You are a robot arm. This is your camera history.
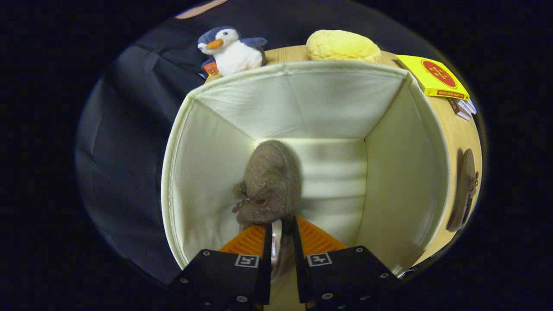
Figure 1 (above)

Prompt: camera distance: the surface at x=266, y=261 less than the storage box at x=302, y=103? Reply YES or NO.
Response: YES.

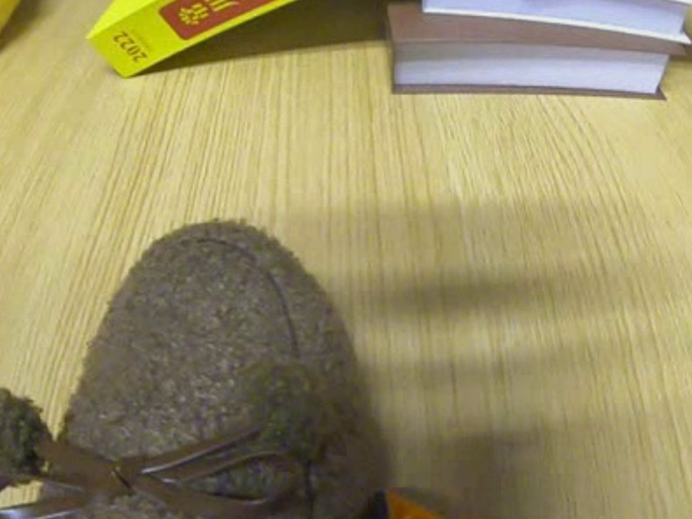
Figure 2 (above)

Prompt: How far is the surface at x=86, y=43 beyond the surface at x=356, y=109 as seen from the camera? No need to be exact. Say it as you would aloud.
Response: Seven centimetres.

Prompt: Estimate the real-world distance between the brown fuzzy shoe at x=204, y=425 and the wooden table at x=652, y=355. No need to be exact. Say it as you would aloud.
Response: Sixteen centimetres.

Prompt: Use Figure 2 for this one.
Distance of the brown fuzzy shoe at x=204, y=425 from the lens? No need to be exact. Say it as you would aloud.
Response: Twelve centimetres.

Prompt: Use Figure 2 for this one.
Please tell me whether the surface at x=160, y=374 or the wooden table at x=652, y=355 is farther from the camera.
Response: The wooden table at x=652, y=355.

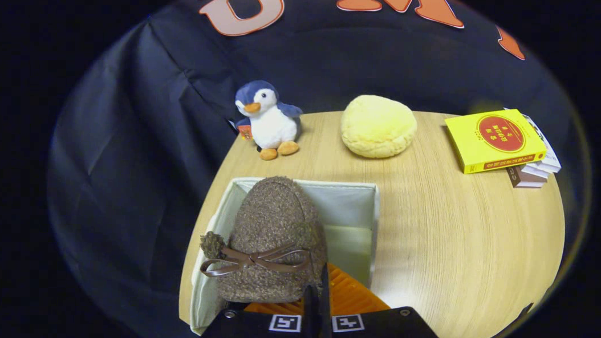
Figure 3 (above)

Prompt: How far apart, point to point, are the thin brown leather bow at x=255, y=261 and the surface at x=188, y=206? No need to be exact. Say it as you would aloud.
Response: Seventy-seven centimetres.

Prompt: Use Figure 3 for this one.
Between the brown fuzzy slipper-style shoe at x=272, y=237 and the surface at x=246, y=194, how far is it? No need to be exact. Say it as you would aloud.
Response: Fifteen centimetres.

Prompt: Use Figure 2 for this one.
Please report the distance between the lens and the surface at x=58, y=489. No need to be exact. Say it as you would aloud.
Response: Eleven centimetres.

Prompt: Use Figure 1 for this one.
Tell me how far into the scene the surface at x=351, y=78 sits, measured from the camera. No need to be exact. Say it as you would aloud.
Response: Eight centimetres.

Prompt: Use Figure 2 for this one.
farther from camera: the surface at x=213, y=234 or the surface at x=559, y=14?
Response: The surface at x=559, y=14.

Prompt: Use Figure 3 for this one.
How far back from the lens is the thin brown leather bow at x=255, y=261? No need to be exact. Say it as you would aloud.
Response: Eleven centimetres.

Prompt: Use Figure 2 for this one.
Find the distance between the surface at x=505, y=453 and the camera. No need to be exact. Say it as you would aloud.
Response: Seventeen centimetres.

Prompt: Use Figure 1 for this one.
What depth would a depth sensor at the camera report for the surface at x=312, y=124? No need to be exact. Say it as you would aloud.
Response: Sixteen centimetres.

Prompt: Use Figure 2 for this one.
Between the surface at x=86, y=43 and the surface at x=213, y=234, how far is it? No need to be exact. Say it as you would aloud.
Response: Twenty-nine centimetres.

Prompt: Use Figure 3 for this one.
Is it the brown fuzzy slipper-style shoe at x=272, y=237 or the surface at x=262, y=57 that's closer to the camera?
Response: The brown fuzzy slipper-style shoe at x=272, y=237.

